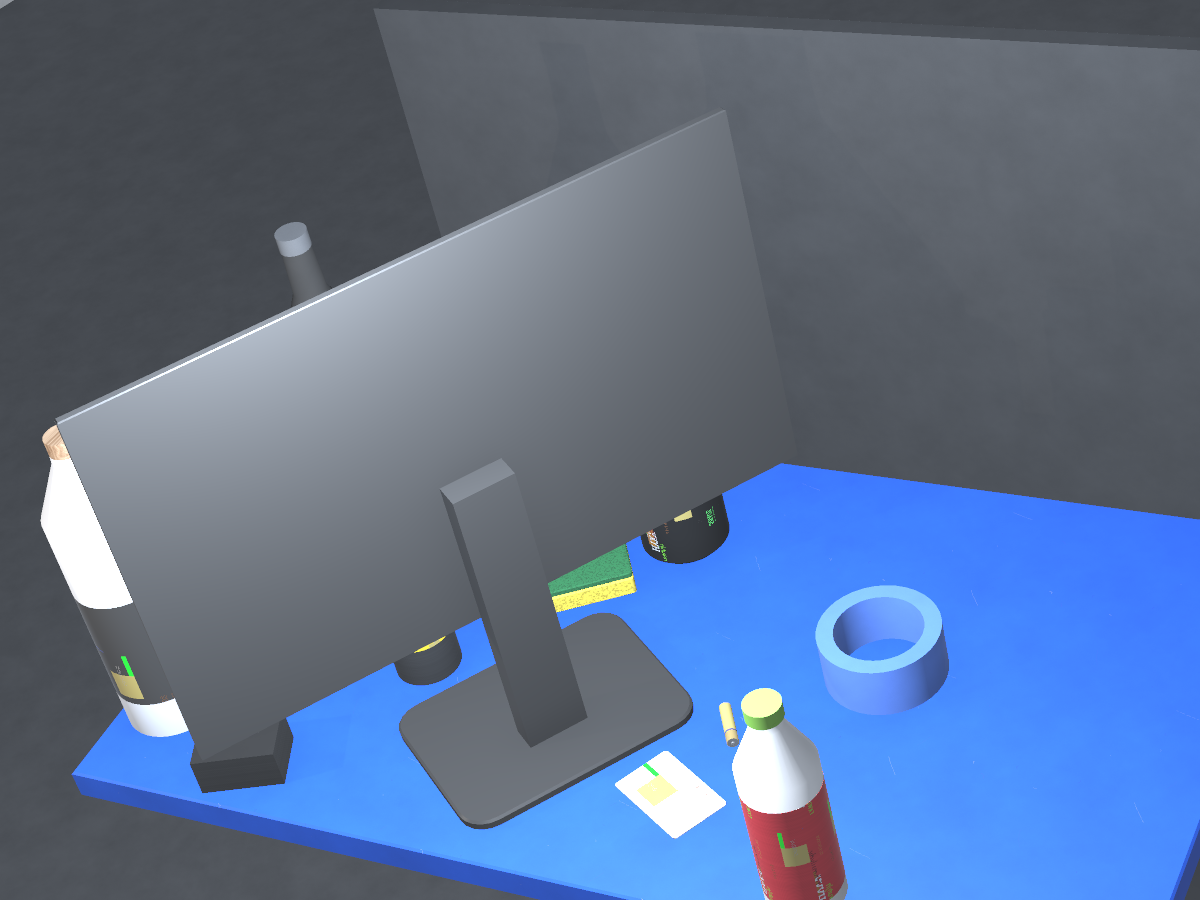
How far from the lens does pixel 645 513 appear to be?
2118mm

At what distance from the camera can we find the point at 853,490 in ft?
7.660

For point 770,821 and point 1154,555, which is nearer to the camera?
point 770,821

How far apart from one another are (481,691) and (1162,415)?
28.54 inches

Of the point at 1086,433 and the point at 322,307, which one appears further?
the point at 1086,433

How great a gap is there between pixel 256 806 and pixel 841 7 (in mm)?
2940

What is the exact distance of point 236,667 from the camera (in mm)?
1996

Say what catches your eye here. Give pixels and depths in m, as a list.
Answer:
- block (247, 761): 2.176 m
- battery (729, 724): 2.120 m

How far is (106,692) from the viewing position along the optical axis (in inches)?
145.67

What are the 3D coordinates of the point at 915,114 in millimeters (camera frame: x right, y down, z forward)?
(289, -307, 2351)

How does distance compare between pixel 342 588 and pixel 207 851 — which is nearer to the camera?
pixel 342 588

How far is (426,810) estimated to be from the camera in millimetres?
2131

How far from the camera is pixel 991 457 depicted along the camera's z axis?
2587mm

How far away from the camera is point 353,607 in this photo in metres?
2.022

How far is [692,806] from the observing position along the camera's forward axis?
6.791 feet

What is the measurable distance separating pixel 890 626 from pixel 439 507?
16.28 inches

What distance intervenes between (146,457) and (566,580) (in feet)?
1.720

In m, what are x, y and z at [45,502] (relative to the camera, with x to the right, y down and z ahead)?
(-0.463, 0.044, 2.146)
